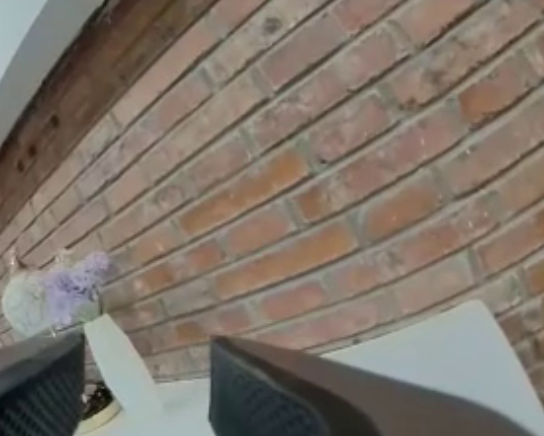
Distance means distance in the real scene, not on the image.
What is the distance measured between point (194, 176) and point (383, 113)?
0.285 m

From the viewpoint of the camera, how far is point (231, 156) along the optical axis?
1.456ft

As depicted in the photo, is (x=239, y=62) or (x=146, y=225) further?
(x=146, y=225)

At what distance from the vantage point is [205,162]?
0.455 metres

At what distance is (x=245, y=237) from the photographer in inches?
18.47

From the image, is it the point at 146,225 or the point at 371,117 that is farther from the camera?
the point at 146,225

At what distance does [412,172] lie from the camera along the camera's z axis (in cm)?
40.1

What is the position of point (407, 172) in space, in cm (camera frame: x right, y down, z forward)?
(17.5, -5.4, 40.3)

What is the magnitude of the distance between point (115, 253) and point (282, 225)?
0.343 metres

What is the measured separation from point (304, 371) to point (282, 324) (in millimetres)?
428

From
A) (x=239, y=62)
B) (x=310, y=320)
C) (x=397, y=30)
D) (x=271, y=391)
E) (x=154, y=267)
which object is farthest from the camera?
(x=154, y=267)

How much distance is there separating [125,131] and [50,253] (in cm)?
40.7

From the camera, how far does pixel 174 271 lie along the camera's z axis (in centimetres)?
51.5

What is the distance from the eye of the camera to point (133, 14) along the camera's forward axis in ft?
1.356

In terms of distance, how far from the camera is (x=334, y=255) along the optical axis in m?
0.447

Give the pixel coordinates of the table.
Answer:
(452, 362)

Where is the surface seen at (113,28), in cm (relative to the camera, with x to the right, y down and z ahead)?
(-26.0, -35.3, 42.6)

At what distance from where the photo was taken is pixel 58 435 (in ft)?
0.214
